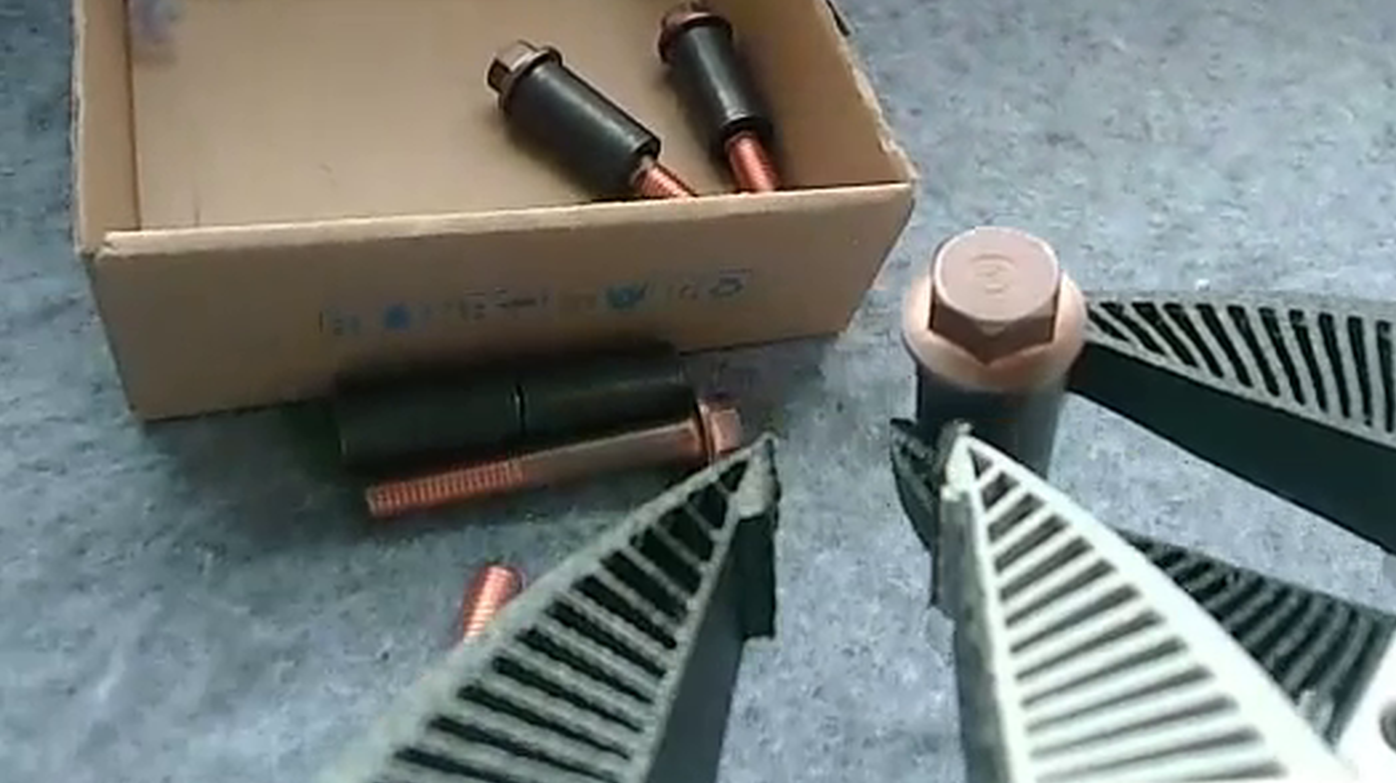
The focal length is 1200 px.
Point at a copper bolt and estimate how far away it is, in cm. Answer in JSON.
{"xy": [683, 443], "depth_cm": 25.1}
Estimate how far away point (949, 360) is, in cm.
13.2
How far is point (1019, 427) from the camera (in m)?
0.14
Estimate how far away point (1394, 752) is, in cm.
10.6
